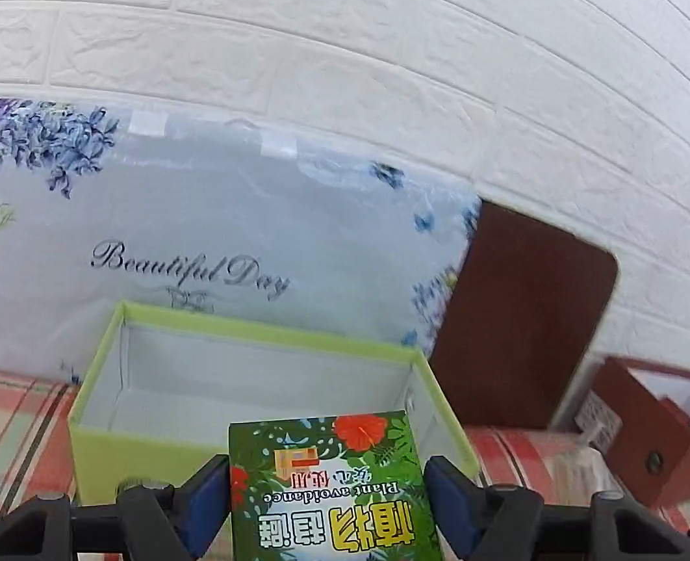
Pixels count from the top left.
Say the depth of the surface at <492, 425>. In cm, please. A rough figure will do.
Approximately 54 cm
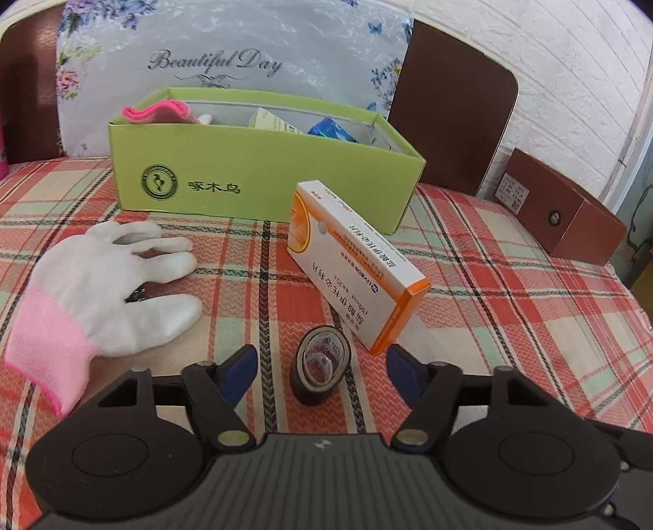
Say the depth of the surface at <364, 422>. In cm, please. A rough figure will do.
Approximately 16 cm
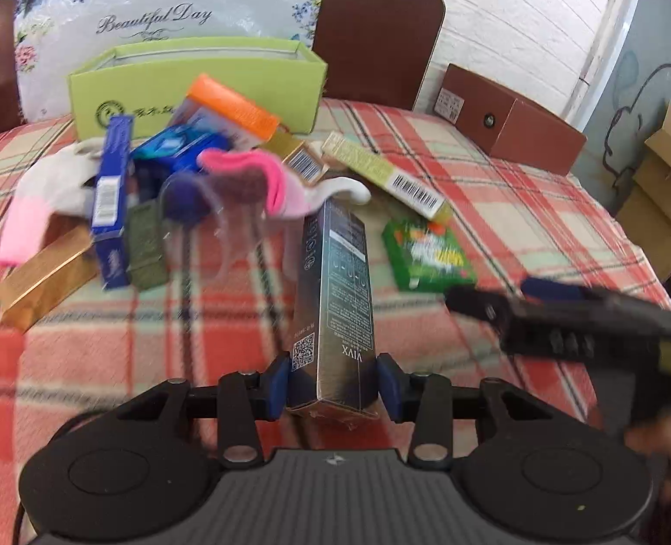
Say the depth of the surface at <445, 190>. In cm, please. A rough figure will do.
Approximately 34 cm
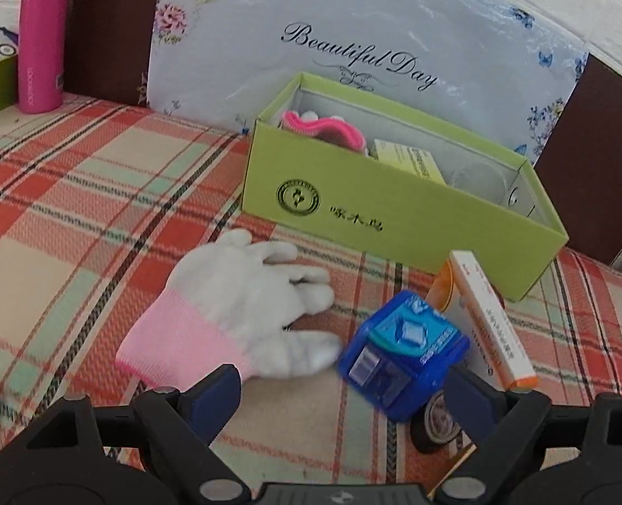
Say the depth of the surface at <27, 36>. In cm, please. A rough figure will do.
Approximately 35 cm
